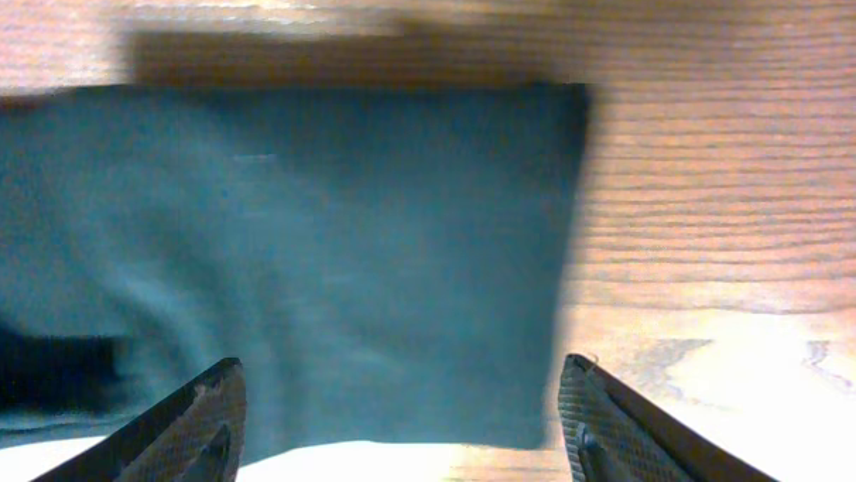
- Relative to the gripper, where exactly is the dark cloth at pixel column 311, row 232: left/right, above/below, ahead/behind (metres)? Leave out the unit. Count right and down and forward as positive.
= -0.032, -0.001, 0.076
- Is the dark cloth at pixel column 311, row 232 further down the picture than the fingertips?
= no
